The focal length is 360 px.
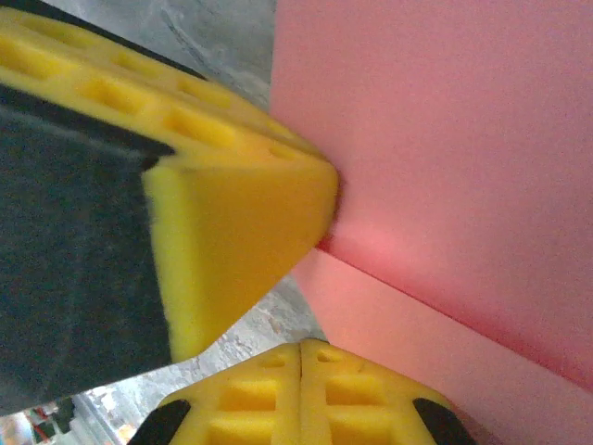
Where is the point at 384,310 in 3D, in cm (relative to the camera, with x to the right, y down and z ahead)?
(1.8, 1.8, 7.5)

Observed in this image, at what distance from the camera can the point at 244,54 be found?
81mm

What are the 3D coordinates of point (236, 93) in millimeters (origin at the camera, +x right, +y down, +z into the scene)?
(-14, -31, 85)

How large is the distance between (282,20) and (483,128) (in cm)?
4.5

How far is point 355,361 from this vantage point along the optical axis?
3.08 inches

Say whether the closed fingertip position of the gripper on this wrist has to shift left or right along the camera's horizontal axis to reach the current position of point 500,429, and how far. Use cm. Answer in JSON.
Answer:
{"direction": "right", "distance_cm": 3.6}

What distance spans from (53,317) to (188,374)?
10.3 cm

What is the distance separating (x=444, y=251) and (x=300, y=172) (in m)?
0.029

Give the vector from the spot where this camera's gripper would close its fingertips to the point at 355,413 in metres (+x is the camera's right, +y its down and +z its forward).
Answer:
(0.008, -0.004, -0.034)

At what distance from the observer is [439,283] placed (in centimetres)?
6.6

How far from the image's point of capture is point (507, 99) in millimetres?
52

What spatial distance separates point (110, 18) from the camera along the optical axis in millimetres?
111

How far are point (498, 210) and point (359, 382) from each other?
1.63 inches

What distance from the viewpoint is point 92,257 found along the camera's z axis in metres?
0.045

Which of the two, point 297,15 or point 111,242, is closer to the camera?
point 111,242

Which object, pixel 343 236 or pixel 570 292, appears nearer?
pixel 570 292

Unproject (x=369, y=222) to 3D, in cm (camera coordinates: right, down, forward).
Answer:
(1.4, 0.0, 7.2)

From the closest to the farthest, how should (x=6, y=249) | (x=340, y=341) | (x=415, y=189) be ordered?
(x=6, y=249) < (x=415, y=189) < (x=340, y=341)

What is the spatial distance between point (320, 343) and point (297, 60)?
0.064 m

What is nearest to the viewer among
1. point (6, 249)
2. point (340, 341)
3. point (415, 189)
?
point (6, 249)

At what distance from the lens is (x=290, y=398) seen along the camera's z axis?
2.53 inches

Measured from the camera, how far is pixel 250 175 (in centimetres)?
5.1

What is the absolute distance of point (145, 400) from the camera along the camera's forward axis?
18.0 cm

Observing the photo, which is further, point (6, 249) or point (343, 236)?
point (343, 236)

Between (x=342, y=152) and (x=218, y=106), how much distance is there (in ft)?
0.089

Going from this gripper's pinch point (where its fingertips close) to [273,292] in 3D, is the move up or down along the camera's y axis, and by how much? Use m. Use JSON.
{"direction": "up", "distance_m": 0.017}

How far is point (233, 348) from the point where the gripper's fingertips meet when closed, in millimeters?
32
